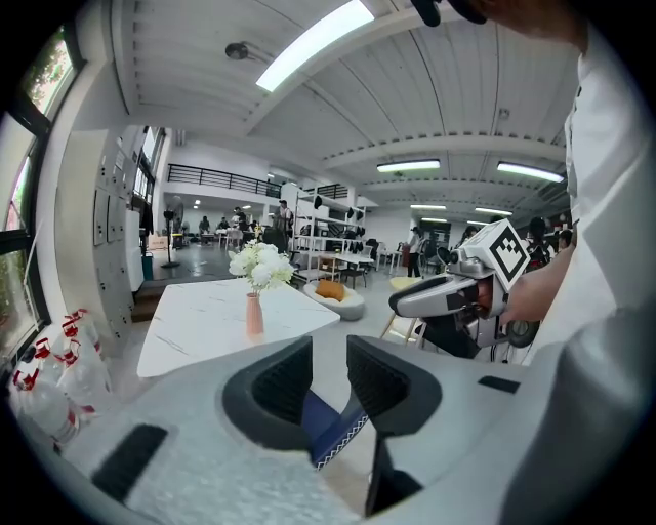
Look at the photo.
camera depth of the surface at (314, 152): 295 cm
camera depth of the surface at (449, 241): 408 cm
camera depth of the surface at (344, 306): 185 cm
camera depth of the surface at (377, 332): 169 cm
